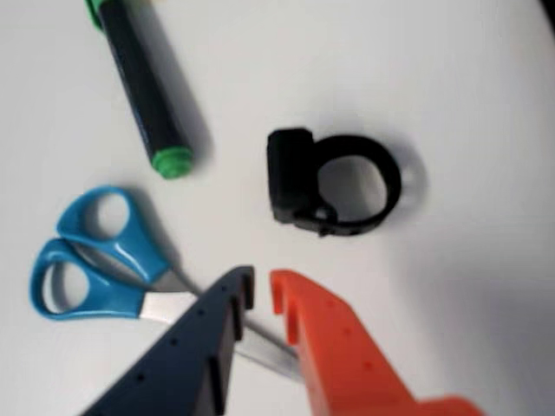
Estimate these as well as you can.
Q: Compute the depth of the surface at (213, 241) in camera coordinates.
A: 29.1 centimeters
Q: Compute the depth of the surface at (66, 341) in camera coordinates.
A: 29.6 centimeters
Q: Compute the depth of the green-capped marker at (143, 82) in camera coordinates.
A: 29.7 centimeters
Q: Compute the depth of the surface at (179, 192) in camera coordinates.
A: 29.7 centimeters
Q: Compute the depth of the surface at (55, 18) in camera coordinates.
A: 32.6 centimeters
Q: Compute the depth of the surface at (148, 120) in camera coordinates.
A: 28.8 centimeters
